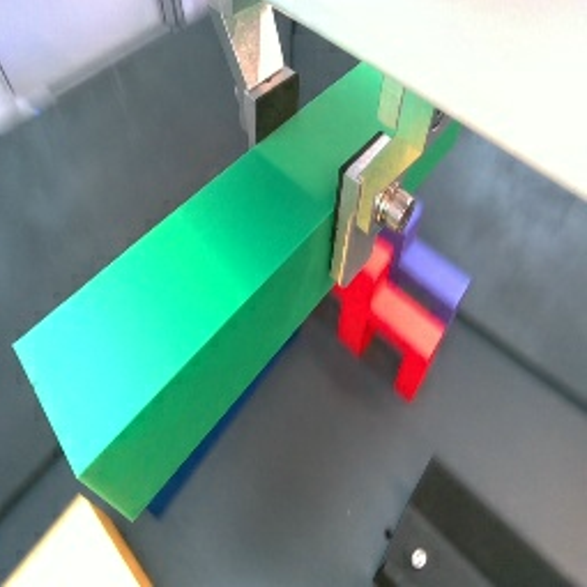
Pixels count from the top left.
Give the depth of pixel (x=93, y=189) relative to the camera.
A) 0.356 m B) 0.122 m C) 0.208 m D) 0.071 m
A

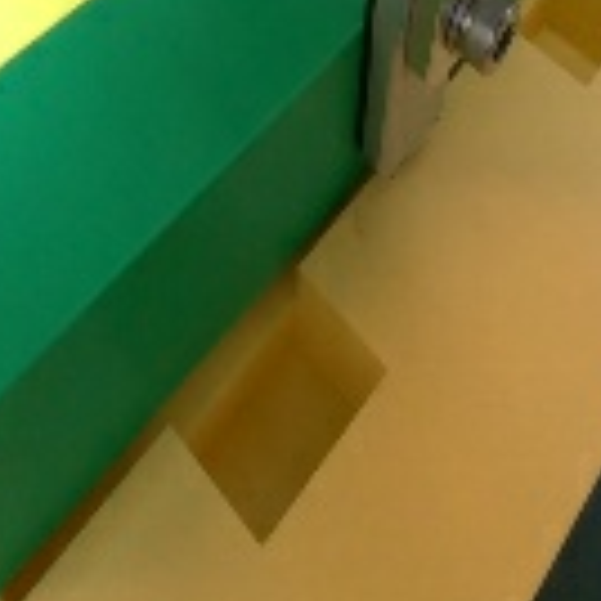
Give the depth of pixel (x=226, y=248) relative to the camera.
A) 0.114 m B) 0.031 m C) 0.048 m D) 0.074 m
A

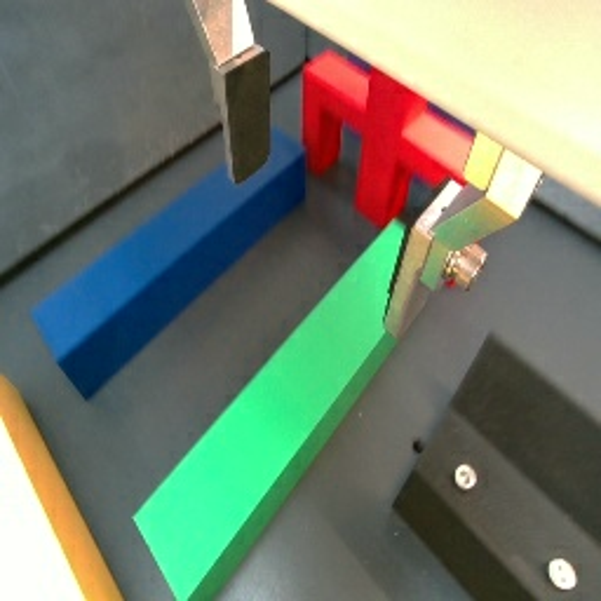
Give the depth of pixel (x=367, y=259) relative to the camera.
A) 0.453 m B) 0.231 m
B

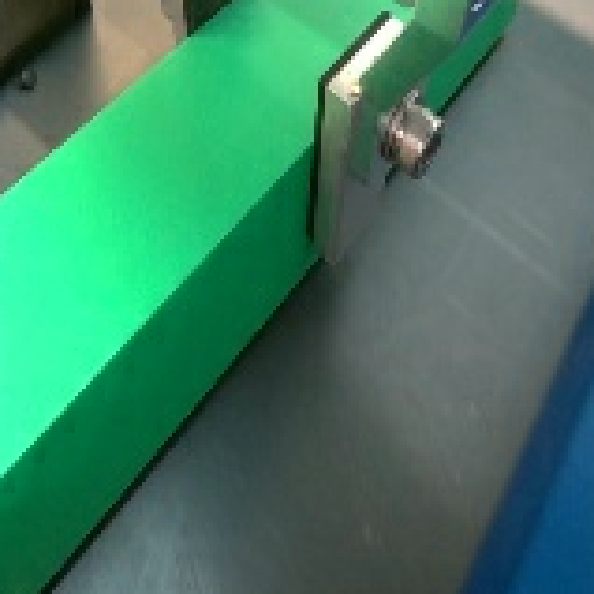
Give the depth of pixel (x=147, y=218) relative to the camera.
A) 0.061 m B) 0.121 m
B

